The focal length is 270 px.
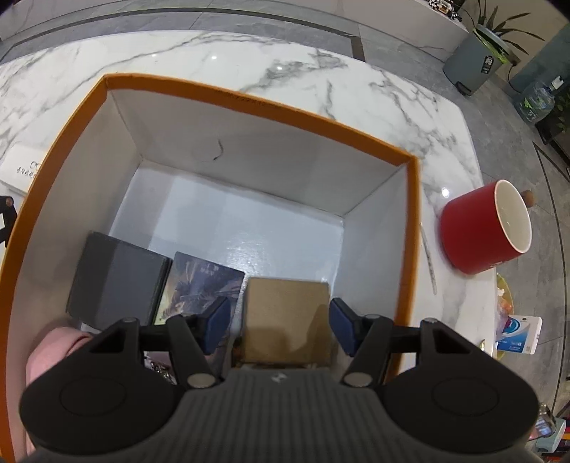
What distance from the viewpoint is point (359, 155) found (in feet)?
0.513

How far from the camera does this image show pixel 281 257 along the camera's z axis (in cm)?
22.4

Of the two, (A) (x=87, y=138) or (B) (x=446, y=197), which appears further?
(B) (x=446, y=197)

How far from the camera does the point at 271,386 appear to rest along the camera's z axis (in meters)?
0.055

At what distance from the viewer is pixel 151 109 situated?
14.8 cm

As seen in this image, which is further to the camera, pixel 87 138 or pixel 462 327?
pixel 462 327

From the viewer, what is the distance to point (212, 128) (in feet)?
0.533

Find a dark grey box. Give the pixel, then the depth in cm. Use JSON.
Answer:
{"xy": [118, 281], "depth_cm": 16.3}

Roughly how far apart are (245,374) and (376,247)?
5.48 inches

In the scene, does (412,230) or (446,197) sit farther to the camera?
(446,197)

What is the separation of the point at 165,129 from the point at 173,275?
0.361ft

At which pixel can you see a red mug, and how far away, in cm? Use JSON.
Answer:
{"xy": [485, 232], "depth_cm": 20.1}

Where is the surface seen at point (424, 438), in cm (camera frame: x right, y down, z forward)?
(2.6, 3.7, 3.6)

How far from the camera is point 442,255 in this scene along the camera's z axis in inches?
10.01

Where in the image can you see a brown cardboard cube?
(287,317)

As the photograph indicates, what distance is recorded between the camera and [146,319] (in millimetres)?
161

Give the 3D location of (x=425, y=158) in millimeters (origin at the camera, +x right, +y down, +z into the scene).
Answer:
(169, -107, 286)

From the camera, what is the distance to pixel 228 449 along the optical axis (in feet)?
0.117

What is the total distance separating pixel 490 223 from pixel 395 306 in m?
0.147

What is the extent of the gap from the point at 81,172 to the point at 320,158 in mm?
167
